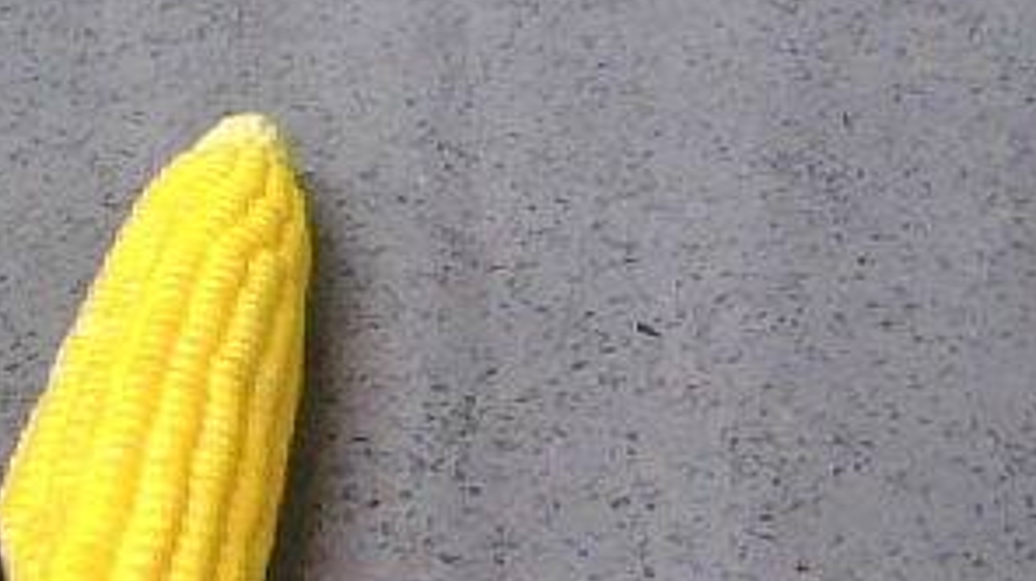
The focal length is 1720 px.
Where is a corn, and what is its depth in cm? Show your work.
Pixel: (134, 519)
Endpoints: (22, 443), (279, 494)
Size in pixels = sqrt((279 - 22)^2 + (494 - 443)^2) = 262 px
True size: about 4.8 cm
Depth = focal length * true size / size in pixels = 1720 * 4.8 / 262 = 31.5 cm
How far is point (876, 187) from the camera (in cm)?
43.6
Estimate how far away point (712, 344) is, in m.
0.391
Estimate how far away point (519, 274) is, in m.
0.414
